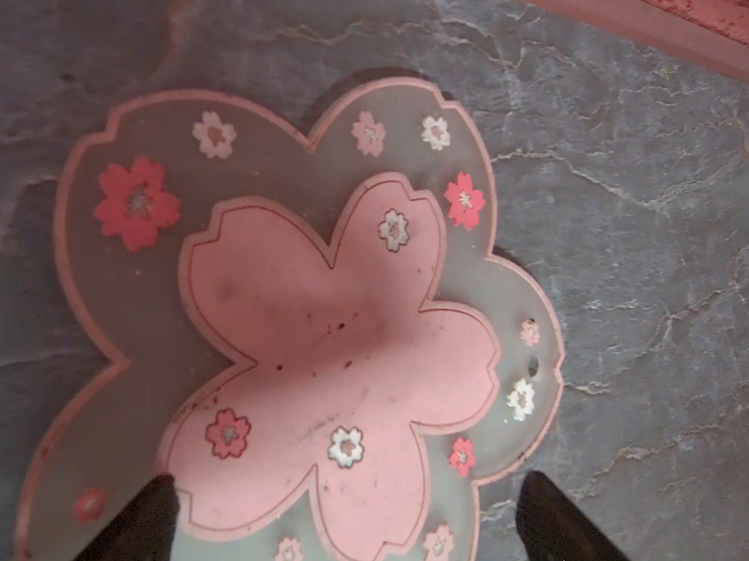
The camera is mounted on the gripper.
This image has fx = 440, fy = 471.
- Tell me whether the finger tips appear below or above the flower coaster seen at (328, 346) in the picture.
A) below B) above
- A) below
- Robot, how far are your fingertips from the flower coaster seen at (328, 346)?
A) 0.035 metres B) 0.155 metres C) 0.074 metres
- A) 0.035 metres
